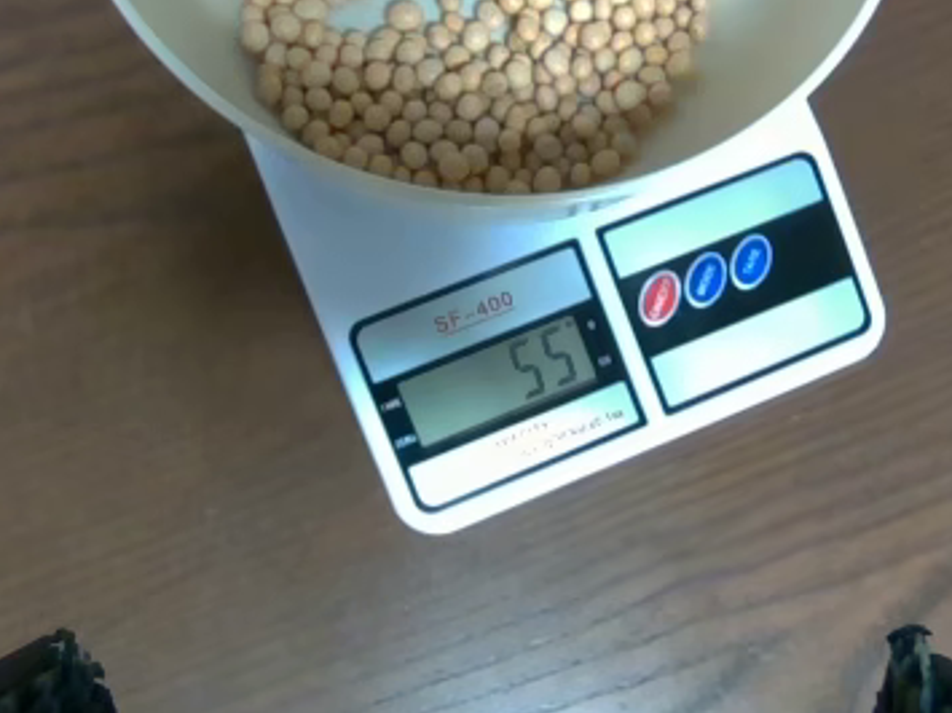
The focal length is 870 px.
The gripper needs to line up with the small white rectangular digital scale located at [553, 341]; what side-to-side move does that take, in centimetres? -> Maybe 1.7cm to the right.
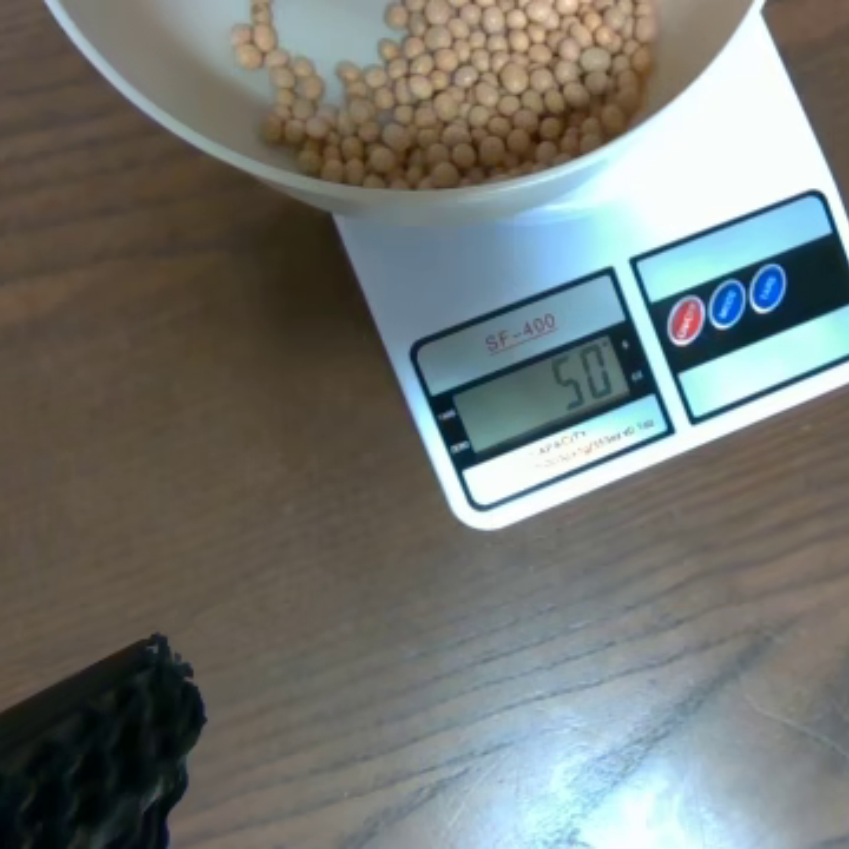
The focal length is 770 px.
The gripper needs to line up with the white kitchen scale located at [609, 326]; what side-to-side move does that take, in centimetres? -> Maybe 2.3cm to the right.
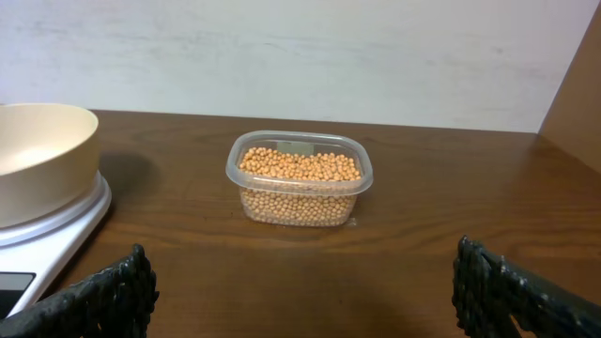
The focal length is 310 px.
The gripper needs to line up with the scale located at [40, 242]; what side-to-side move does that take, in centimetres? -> Maybe 23.7cm to the left.
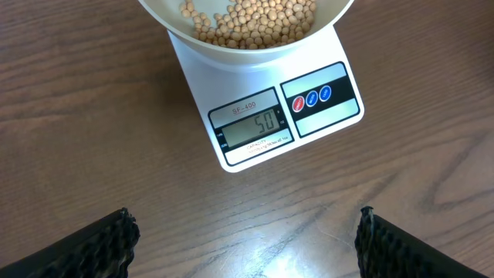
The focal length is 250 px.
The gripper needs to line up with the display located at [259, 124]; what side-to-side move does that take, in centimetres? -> Maybe 1.1cm to the right.
